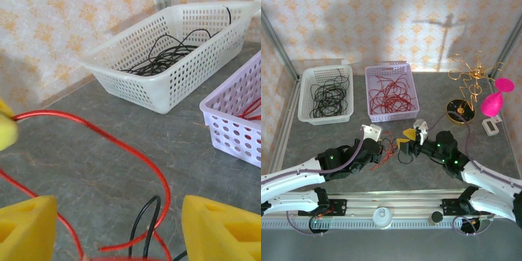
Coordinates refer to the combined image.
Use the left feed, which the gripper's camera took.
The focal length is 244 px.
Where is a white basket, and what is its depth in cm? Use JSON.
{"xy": [179, 86], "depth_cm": 43.9}
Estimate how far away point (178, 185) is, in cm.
33.5
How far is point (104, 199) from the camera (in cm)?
35.3
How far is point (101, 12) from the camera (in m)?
0.722
